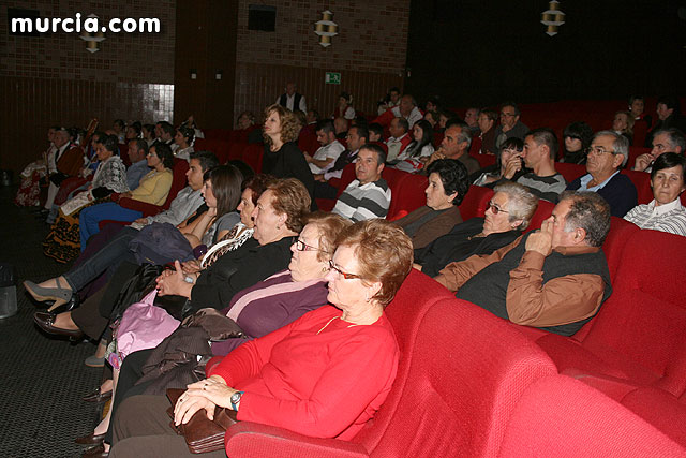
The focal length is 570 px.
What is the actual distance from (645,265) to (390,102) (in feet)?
28.2

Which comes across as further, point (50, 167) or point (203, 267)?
point (50, 167)

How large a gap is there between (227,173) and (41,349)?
1.51m

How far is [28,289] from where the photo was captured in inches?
135

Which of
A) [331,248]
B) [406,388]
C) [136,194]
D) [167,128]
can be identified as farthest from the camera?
[167,128]

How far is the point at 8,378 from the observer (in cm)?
298

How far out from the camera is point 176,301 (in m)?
2.55

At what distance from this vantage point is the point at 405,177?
3877 millimetres

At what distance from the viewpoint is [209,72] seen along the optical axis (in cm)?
1016

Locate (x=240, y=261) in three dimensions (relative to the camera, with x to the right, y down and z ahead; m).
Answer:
(-0.47, 0.15, 2.61)

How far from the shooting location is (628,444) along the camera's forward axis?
2.65 feet

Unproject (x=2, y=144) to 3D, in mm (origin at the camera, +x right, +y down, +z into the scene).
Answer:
(-6369, -1585, 10711)

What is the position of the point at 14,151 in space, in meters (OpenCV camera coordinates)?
(-6.18, -1.45, 10.77)

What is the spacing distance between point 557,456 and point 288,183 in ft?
6.25

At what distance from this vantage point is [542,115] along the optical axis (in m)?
8.84

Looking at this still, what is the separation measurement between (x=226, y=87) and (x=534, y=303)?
9.63 m

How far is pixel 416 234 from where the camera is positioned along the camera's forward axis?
3.21 m

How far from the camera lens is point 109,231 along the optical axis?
4.10 meters

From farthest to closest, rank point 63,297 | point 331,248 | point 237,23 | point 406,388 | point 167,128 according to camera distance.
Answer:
point 237,23 > point 167,128 > point 63,297 > point 331,248 > point 406,388

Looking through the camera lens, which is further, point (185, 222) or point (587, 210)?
point (185, 222)

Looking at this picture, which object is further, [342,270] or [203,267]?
[203,267]

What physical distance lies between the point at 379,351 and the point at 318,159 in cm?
524

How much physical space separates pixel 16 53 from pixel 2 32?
395mm
